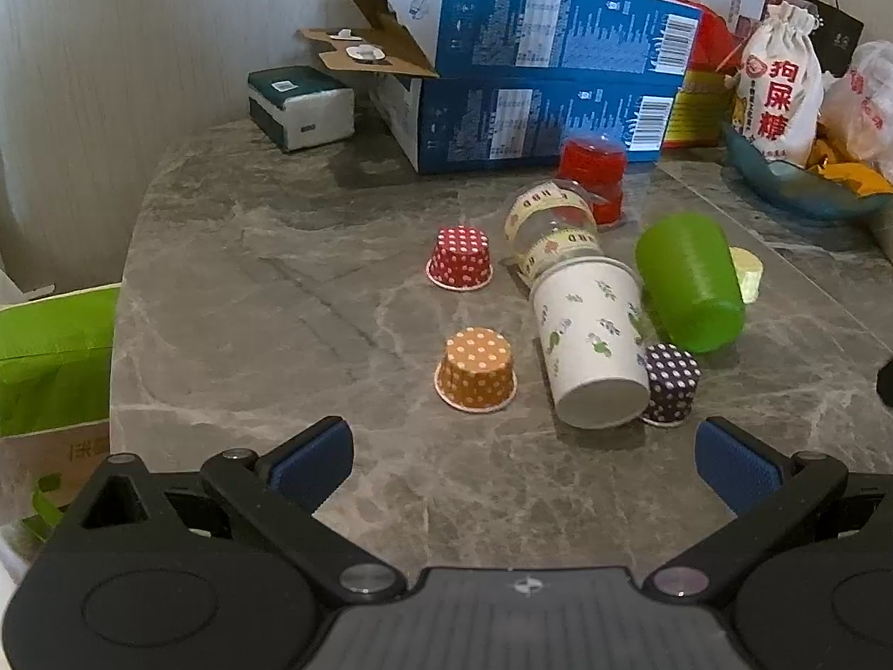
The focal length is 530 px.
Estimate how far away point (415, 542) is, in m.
0.232
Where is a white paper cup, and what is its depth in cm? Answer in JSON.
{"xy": [591, 344], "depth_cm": 27.8}
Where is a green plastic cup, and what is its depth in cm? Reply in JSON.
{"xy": [691, 280], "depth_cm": 34.4}
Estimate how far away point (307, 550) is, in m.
0.063
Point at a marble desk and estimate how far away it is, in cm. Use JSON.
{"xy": [253, 251], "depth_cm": 38.6}
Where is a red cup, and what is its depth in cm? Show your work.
Position in the image: (595, 176)
Endpoints: (555, 177), (623, 183)
Size in the image = √((623 − 555)² + (183 − 177)²) = 68 px
Real size ≈ 6.1 cm
Distance = focal length × real size ÷ size in the image = 530 × 6.1 ÷ 68 = 47.5 cm
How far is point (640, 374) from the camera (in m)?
0.274
